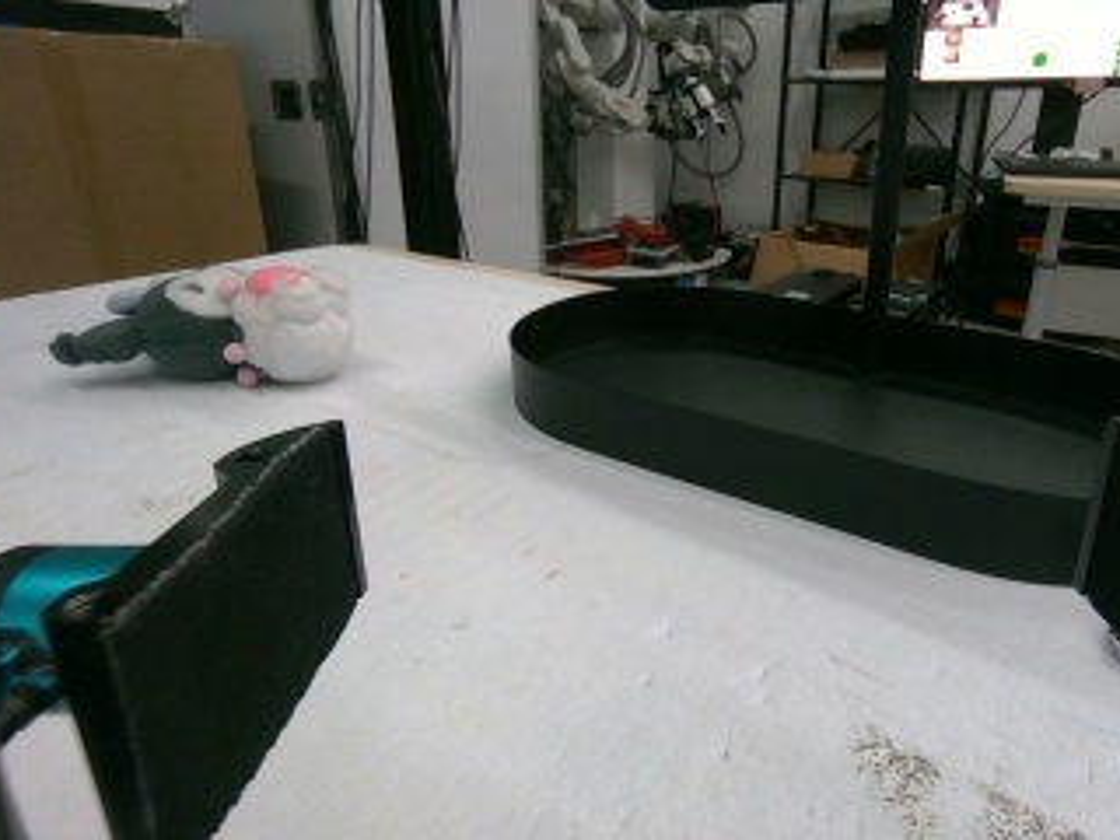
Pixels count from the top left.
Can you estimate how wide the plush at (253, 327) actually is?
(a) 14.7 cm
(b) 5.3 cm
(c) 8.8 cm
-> b
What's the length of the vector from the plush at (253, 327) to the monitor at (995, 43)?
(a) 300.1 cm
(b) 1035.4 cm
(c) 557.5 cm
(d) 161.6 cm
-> d
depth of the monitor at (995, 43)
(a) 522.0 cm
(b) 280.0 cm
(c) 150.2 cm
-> c
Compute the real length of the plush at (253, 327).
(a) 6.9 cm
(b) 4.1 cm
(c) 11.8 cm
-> c
